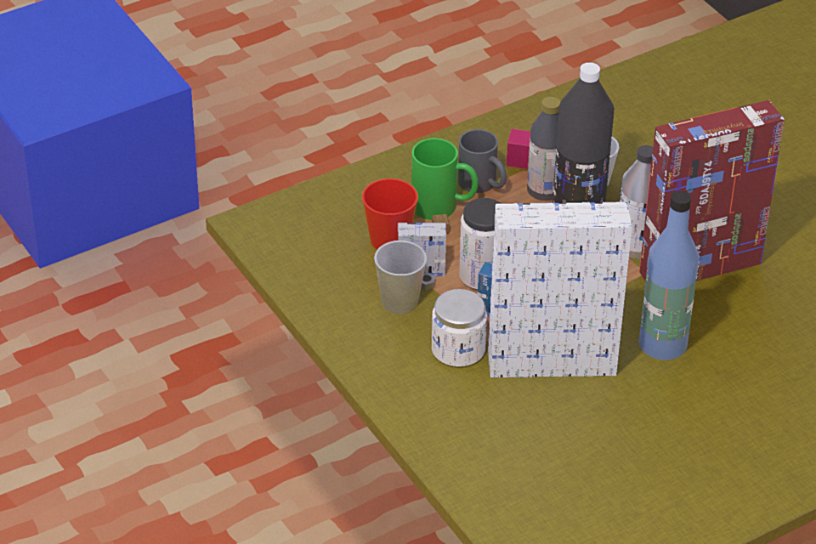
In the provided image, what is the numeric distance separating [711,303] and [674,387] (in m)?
0.20

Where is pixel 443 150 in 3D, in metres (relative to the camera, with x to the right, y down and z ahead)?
(0.058, -0.201, 3.728)

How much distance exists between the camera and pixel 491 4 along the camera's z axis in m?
5.45

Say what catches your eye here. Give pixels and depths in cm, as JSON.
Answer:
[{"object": "bottle", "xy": [583, 141], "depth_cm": 358.3}, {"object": "jar", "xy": [459, 327], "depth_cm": 342.7}]

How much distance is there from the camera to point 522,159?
12.558 feet

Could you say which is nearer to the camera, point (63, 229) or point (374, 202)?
point (374, 202)

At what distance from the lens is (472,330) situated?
3.44m

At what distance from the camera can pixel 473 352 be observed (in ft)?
11.37

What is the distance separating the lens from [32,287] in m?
4.69

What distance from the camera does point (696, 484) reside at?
10.866 ft

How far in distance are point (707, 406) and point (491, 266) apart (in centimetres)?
40.2

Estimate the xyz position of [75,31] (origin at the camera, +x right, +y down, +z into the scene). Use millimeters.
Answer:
(-707, -510, 4781)

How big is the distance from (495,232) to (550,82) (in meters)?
1.96

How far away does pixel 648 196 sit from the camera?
3.54 meters

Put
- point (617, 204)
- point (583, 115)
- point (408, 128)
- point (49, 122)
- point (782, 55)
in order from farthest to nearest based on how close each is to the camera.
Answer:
point (408, 128)
point (49, 122)
point (782, 55)
point (583, 115)
point (617, 204)

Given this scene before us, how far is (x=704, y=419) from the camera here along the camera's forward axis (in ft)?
11.19

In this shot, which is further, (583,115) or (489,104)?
(489,104)

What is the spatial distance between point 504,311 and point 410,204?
371 mm
